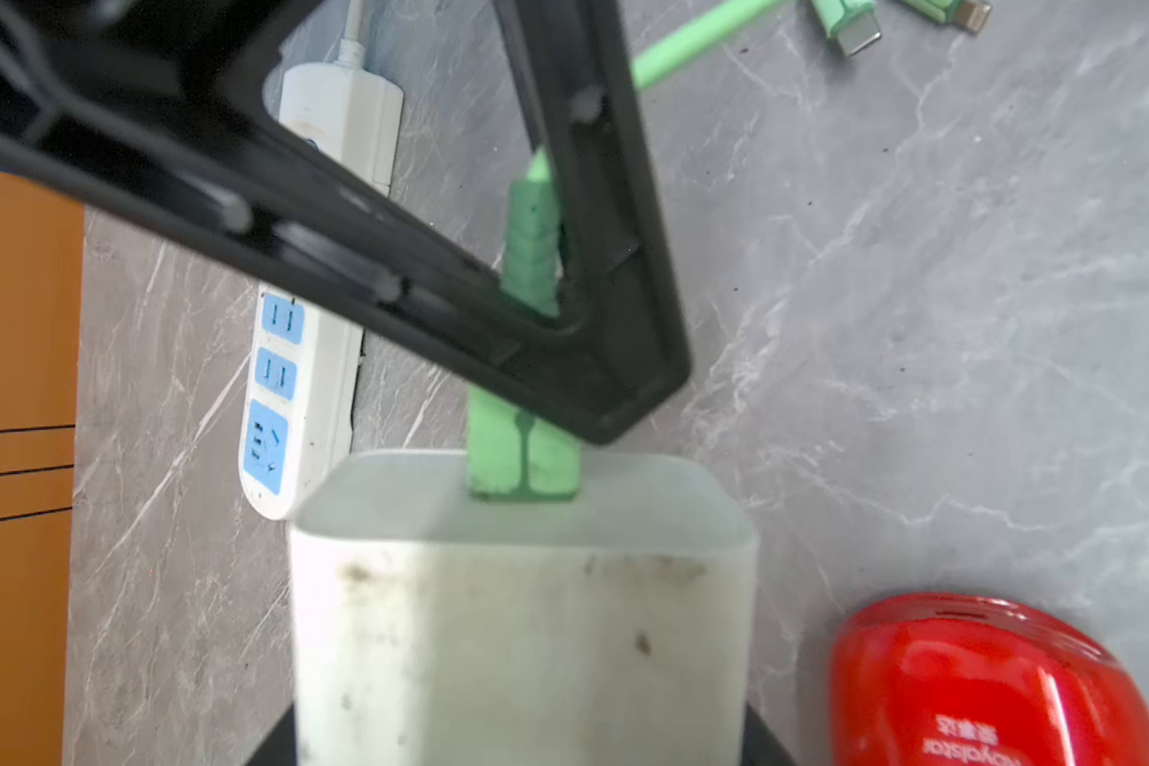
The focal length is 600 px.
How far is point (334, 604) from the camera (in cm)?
6.4
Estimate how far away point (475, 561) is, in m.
0.063
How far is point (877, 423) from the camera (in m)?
0.150
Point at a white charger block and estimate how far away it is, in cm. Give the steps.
Location: (523, 644)
Opposite edges: (295, 678), (746, 678)
Apparent span = 746 - 295 = 451 px
Actual span ≈ 5.0 cm
Depth = focal length · actual span / apparent span = 600 · 5.0 / 451 = 6.7 cm
